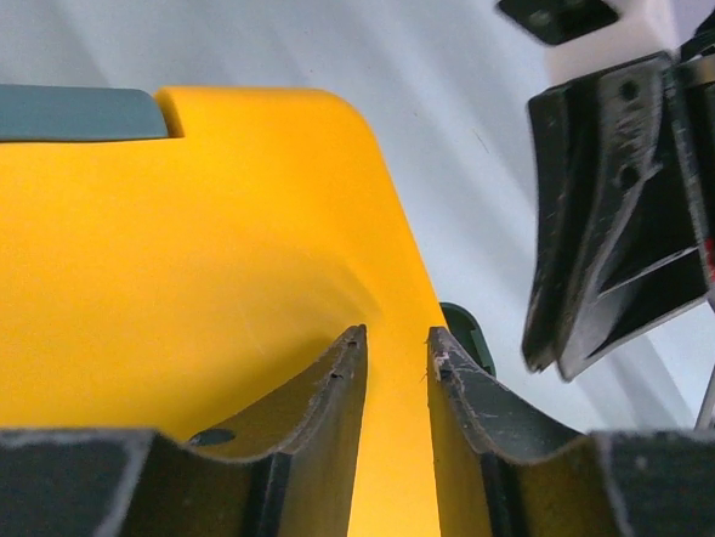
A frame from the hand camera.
Prompt: From the camera, how far is the point at (x=495, y=320)? Round it.
Response: 41 centimeters, roughly.

Prompt: Please report the distance between the lens and the point at (x=92, y=216). Round it.
Response: Estimated at 12 centimeters.

Prompt: Find the distance between the point at (x=567, y=13) and the camera. Round it.
Response: Its depth is about 21 centimeters.

